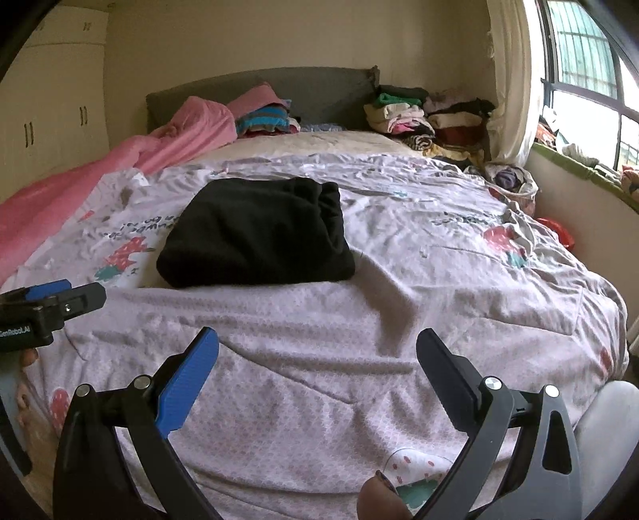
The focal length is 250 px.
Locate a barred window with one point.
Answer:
(586, 69)

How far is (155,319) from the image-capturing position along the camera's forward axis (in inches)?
7.16

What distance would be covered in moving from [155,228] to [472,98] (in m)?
2.262

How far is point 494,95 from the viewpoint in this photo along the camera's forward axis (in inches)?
50.07

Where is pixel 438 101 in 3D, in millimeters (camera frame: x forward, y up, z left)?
(1398, 1217, -916)

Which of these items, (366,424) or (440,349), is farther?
(366,424)

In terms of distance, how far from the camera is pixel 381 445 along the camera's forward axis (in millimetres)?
116

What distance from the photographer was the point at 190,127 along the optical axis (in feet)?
3.408

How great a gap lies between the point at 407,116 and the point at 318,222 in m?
1.658

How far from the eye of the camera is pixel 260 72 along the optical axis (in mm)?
1621

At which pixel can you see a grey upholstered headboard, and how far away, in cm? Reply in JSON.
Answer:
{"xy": [320, 89], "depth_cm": 169.2}

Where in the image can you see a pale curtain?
(509, 80)

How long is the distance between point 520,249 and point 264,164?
66.3 centimetres

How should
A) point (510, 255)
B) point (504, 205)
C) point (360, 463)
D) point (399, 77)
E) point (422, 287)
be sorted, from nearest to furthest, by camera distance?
1. point (360, 463)
2. point (422, 287)
3. point (510, 255)
4. point (504, 205)
5. point (399, 77)

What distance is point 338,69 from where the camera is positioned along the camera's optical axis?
1.644 m

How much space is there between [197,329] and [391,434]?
0.537ft

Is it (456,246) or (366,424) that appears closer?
(366,424)

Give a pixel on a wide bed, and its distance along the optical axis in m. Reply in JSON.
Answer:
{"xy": [399, 281], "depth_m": 0.211}

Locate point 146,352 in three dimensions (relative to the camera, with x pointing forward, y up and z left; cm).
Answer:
(16.0, -7.6, 14.5)

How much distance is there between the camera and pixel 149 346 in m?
0.164

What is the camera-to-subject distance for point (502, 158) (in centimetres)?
123.1
